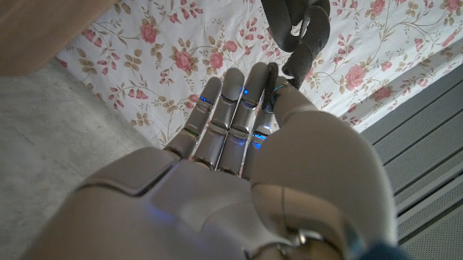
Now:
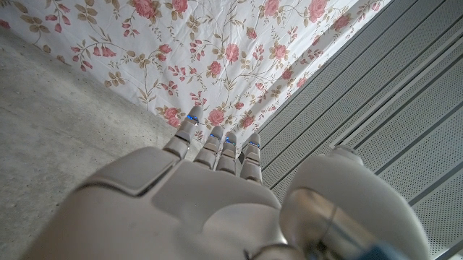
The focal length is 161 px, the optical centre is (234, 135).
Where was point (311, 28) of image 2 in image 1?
[347, 95]
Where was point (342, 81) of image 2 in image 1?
[379, 150]
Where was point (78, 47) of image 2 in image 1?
[116, 88]
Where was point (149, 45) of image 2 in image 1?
[180, 93]
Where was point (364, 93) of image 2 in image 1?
[410, 169]
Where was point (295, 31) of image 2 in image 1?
[329, 96]
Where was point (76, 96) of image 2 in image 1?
[101, 130]
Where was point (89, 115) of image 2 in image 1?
[105, 151]
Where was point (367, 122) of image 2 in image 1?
[418, 207]
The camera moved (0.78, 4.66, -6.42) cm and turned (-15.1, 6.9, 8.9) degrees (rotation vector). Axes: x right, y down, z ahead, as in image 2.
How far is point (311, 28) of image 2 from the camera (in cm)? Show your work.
In image 1: (347, 95)
Lens distortion: small, but non-square pixels can throw off triangulation
Depth ≈ 69.9 cm
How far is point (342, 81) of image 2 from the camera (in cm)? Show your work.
In image 1: (379, 150)
Lens distortion: small
With the camera's turn undone = (379, 150) rotated by (15.1, -6.9, -8.9) degrees = (348, 88)
Shift in y = 88 - 81 = 7 px, too small to triangulate
Depth ≈ 155.2 cm
